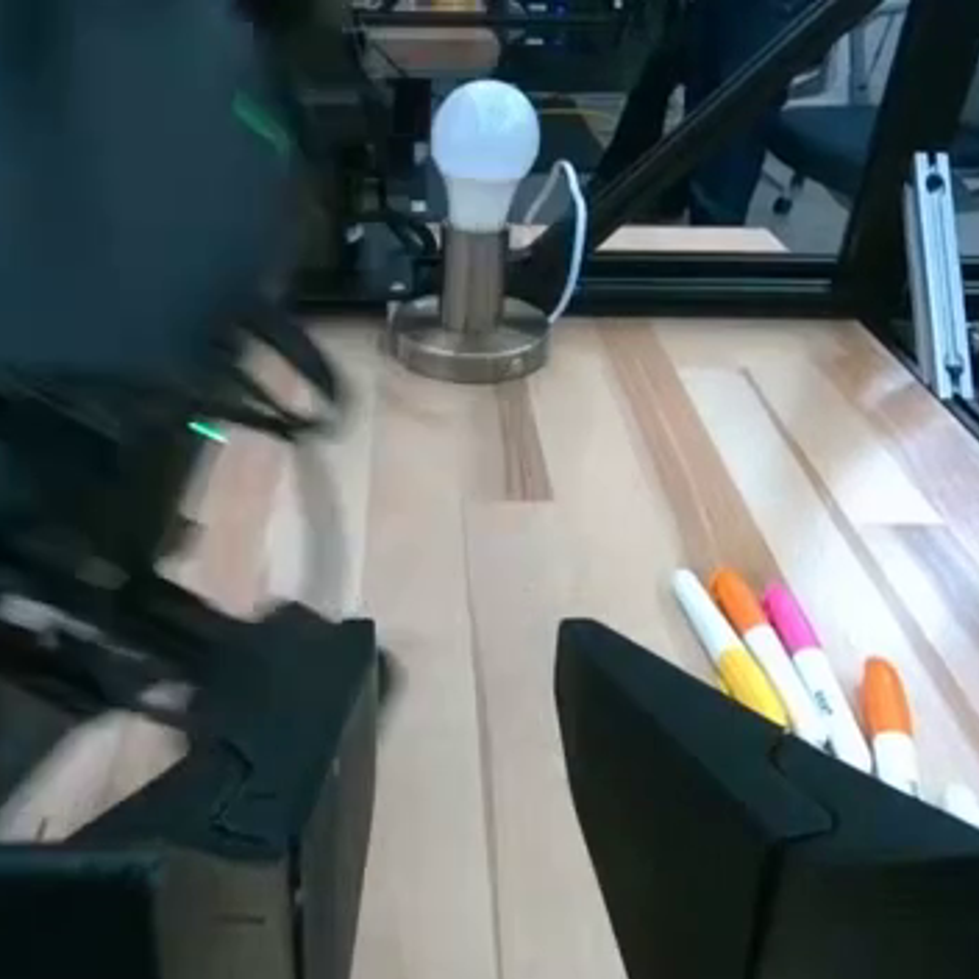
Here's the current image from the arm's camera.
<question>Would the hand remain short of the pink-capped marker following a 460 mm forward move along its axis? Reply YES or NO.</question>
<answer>NO</answer>
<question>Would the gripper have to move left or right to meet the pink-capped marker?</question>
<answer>right</answer>
